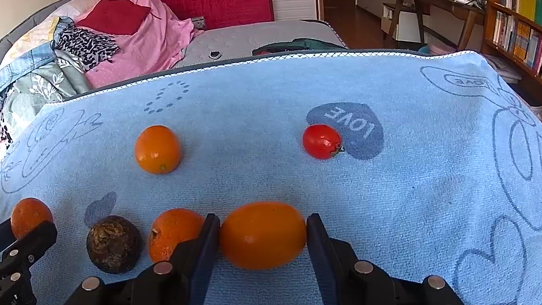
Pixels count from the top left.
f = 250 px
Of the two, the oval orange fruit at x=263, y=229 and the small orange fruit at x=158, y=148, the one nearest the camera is the oval orange fruit.
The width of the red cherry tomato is 2.7 centimeters.
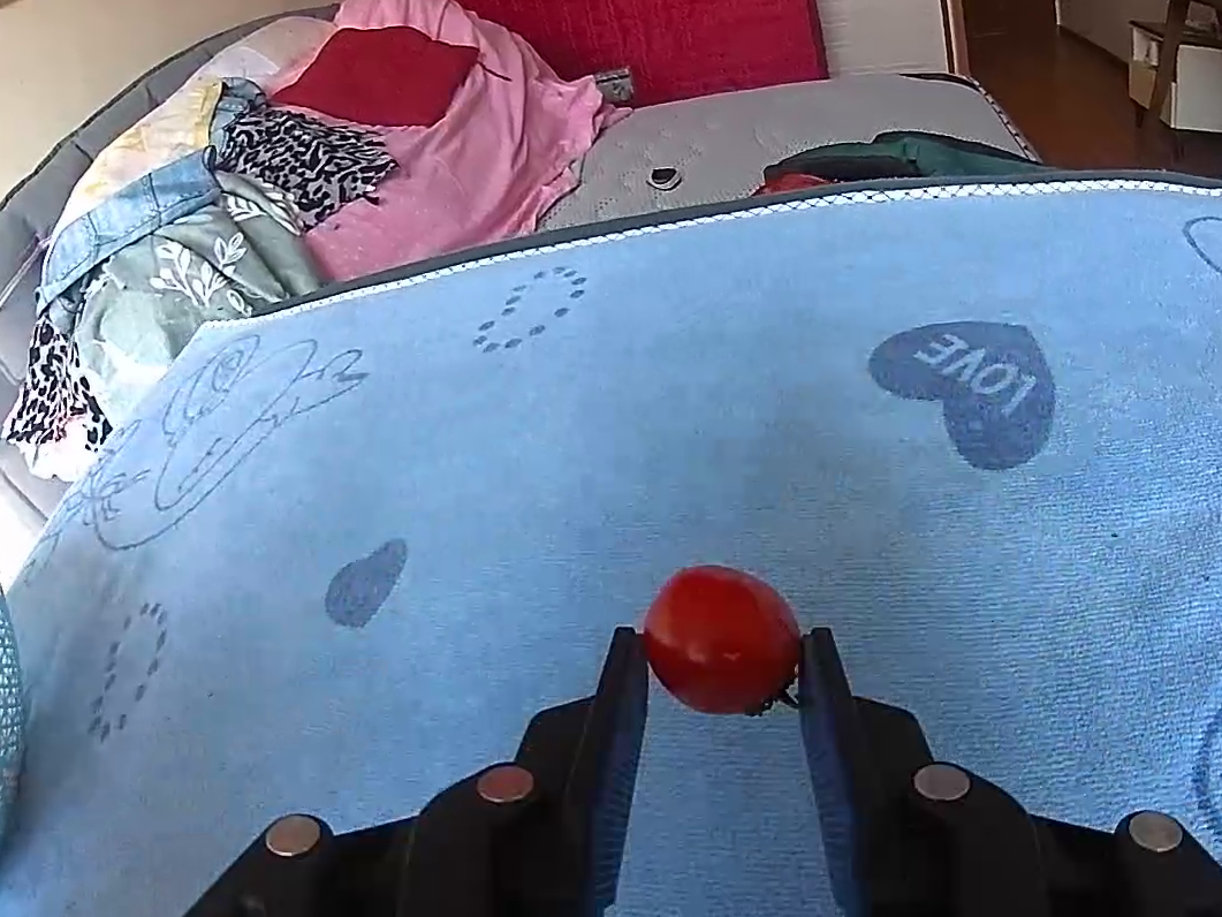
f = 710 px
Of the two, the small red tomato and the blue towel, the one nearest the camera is the small red tomato.
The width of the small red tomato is 2.7 centimeters.
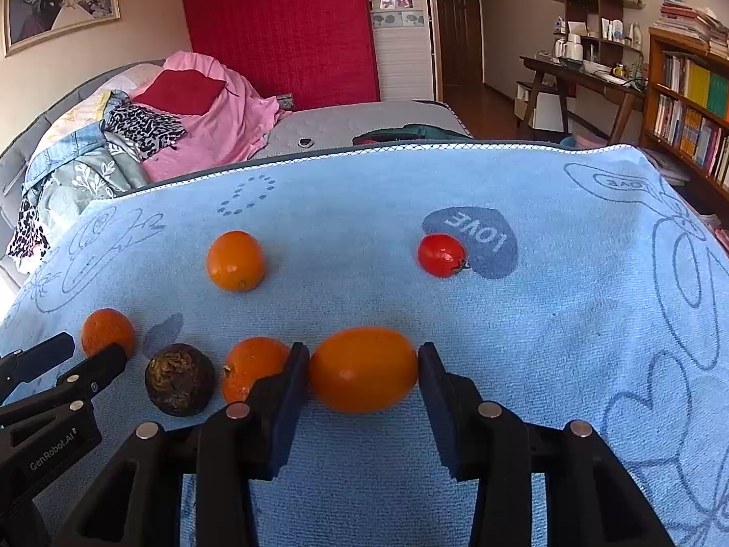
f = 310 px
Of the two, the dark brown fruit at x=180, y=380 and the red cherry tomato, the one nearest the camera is the dark brown fruit.
